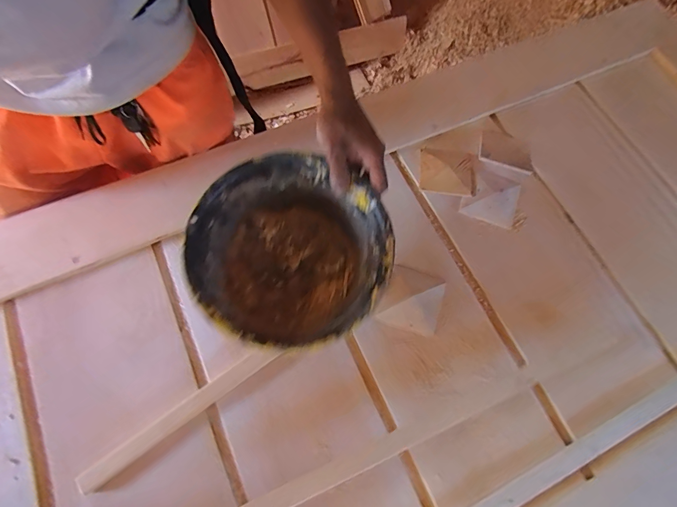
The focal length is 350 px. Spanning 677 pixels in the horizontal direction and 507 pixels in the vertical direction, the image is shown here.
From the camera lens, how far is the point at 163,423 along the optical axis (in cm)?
46.6

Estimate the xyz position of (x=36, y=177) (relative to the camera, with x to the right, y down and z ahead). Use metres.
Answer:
(-0.441, -0.111, 0.518)

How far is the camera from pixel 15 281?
510 millimetres

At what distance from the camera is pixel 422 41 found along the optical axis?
159.1 centimetres

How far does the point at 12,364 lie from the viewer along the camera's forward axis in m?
0.487

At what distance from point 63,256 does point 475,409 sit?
0.632 m

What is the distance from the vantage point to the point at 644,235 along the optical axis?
67.0cm

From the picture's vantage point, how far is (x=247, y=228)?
48.3 centimetres

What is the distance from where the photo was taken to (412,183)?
60.9 centimetres

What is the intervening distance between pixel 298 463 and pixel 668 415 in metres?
0.527

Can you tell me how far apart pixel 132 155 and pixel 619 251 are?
90.7cm

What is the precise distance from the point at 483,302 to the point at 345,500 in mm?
333

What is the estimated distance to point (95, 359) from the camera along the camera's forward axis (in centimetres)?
49.2

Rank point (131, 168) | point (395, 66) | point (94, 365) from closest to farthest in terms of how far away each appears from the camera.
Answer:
point (94, 365), point (131, 168), point (395, 66)

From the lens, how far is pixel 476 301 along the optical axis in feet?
1.762

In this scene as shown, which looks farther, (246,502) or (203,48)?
(203,48)

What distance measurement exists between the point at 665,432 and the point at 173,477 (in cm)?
67.0

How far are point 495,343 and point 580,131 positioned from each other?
0.517 m

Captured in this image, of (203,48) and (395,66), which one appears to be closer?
(203,48)

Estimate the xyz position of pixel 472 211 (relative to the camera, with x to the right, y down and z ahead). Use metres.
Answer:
(0.224, -0.071, 0.593)

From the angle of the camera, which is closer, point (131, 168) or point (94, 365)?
point (94, 365)

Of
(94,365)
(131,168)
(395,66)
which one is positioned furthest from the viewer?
(395,66)

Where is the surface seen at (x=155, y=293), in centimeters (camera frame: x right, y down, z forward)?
(-27.2, 5.9, 52.5)
